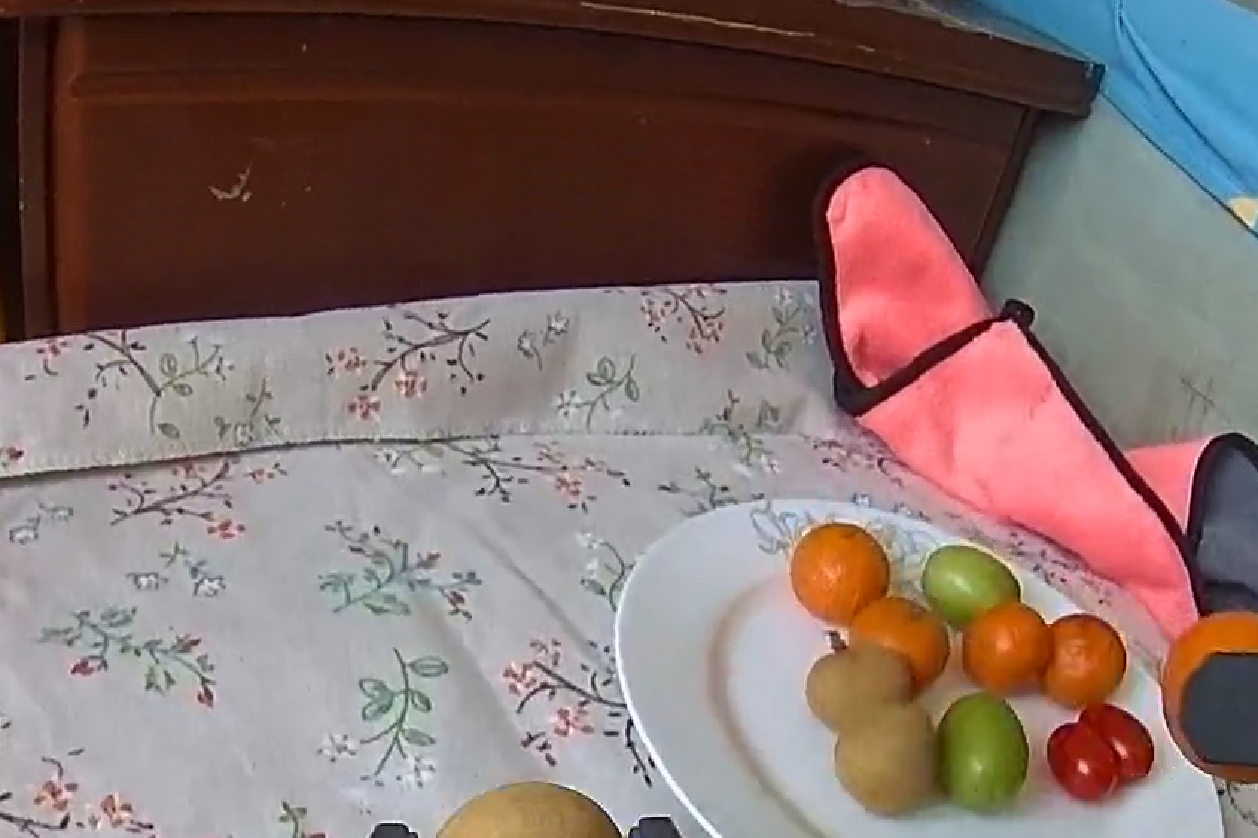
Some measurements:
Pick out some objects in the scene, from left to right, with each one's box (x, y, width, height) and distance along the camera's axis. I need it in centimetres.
1. pink cloth: [823, 168, 384, 469], 45.8 cm
2. green fruit: [920, 543, 101, 85], 35.4 cm
3. green fruit: [938, 692, 92, 119], 28.6 cm
4. red cherry tomato: [1047, 722, 74, 80], 30.2 cm
5. red cherry tomato: [1078, 701, 77, 82], 30.9 cm

